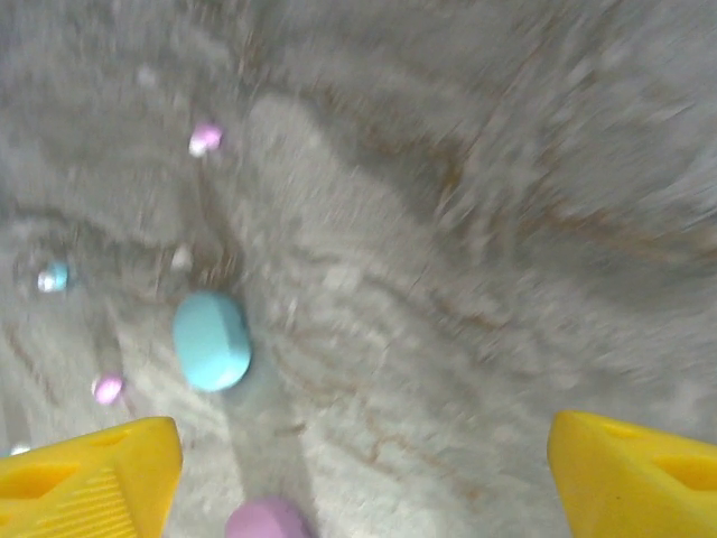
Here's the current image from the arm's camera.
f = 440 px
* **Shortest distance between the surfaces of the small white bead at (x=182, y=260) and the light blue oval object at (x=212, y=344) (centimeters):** 4
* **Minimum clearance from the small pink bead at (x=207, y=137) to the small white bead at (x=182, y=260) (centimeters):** 7
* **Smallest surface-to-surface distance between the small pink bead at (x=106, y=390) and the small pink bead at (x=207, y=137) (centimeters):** 17
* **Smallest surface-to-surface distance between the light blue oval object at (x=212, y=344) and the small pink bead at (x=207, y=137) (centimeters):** 11
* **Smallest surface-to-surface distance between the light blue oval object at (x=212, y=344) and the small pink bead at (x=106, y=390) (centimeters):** 8
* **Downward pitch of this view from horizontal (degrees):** 62
